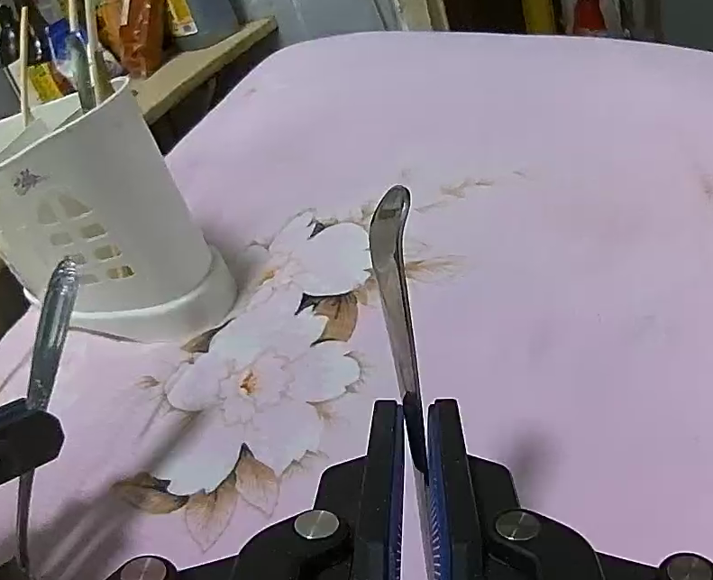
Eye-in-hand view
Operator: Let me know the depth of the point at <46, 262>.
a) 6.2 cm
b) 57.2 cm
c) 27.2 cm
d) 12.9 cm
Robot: c) 27.2 cm
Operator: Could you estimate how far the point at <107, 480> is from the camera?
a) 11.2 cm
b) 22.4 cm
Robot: b) 22.4 cm
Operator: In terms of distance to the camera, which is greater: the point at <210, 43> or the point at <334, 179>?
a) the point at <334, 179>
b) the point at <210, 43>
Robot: b) the point at <210, 43>
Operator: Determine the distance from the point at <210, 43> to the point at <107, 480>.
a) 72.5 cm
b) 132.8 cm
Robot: a) 72.5 cm
